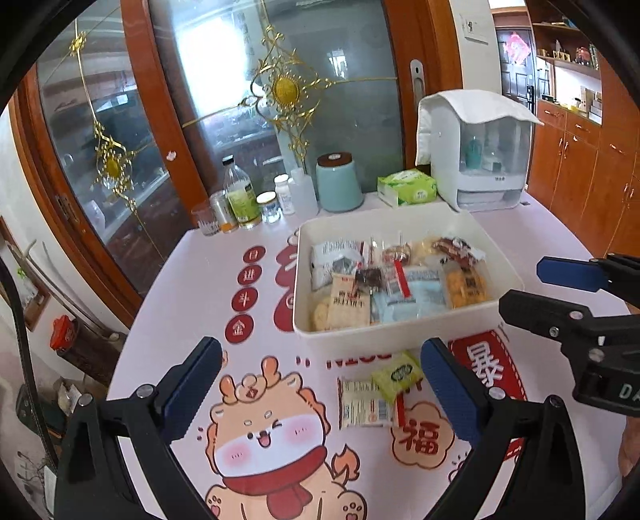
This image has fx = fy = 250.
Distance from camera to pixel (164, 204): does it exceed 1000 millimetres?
No.
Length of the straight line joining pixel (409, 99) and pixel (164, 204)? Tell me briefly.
Around 840 millimetres, point to point.
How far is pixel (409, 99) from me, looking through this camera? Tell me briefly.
Depth: 506 millimetres.
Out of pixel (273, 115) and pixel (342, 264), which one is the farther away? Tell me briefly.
I'd go with pixel (273, 115).
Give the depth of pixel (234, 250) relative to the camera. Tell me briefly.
That's 582 millimetres.
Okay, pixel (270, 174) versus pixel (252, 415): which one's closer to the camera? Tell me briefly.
Pixel (252, 415), I think.
